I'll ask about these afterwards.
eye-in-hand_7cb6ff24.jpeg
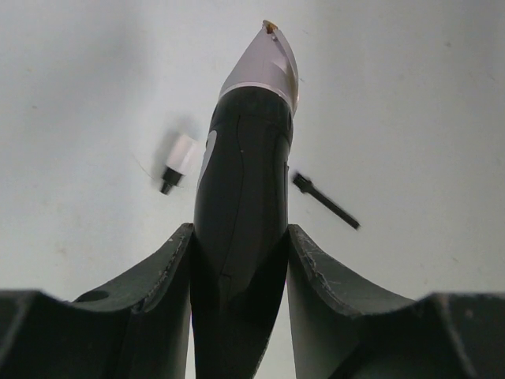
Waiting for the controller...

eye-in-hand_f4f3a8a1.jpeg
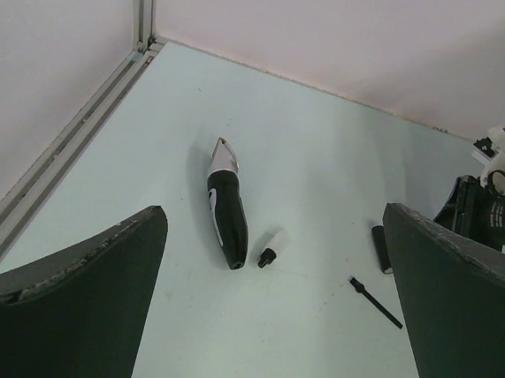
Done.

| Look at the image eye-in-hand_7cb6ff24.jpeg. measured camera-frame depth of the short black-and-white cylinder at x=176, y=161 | 29.6cm. |
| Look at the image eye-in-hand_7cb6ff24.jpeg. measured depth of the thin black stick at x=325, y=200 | 32.4cm. |
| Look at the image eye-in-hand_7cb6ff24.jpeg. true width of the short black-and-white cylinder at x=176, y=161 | 2.2cm. |
